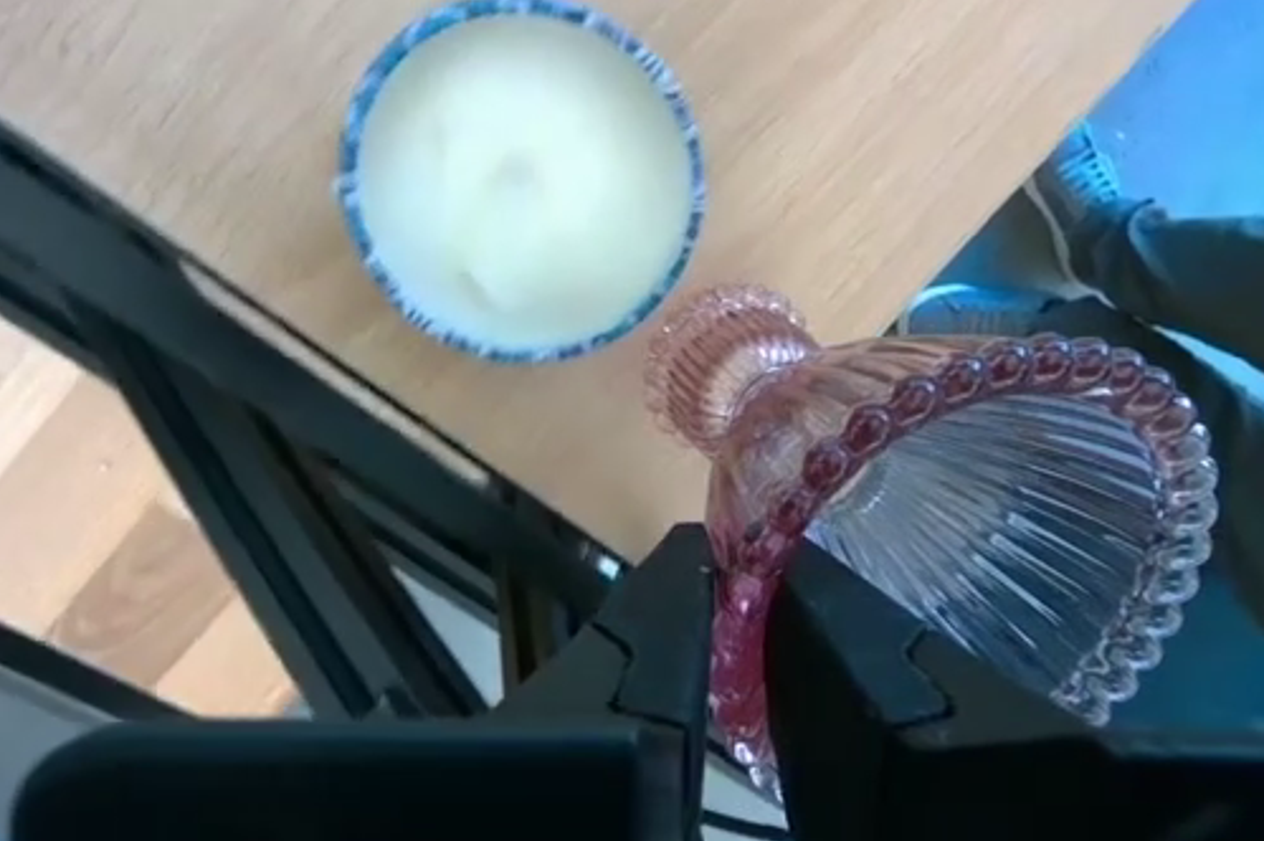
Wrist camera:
The white blue-rimmed holder near [533, 3] is roughly 58 mm across.
The white blue-rimmed holder near [533, 3] lies at roughly 126 mm from the camera.
